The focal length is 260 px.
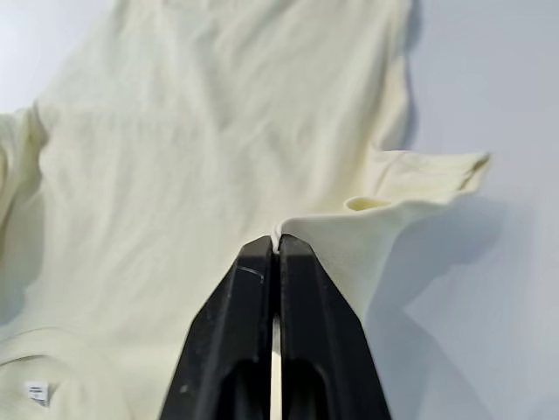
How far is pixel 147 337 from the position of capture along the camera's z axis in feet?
0.489

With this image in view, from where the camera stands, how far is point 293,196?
5.98 inches

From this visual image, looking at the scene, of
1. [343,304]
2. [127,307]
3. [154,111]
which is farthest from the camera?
[154,111]

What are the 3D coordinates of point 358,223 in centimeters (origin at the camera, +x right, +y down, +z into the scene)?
(3.1, -0.1, 10.4)

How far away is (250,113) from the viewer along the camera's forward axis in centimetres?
18.2

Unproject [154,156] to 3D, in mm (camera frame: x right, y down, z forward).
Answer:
(-91, -50, 194)

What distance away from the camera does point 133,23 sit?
0.262 m

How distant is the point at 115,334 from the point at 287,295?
0.461ft

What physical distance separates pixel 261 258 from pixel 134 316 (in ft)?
0.397

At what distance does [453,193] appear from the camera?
0.112 meters

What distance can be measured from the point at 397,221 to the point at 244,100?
0.454 ft

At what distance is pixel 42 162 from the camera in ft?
0.741

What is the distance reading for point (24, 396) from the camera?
15.8 centimetres

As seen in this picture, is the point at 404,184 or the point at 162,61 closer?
the point at 404,184

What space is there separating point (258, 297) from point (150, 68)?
250 millimetres

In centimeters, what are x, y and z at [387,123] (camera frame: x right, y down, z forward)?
(6.1, -5.6, 14.8)

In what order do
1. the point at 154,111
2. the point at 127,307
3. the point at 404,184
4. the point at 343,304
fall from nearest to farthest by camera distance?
the point at 343,304
the point at 404,184
the point at 127,307
the point at 154,111

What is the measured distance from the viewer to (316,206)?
0.476 feet

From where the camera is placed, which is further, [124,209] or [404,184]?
[124,209]

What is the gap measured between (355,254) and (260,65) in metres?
0.162

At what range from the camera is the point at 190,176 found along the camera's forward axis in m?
0.178

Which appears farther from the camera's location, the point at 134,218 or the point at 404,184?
the point at 134,218

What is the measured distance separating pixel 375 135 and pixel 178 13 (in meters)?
0.228
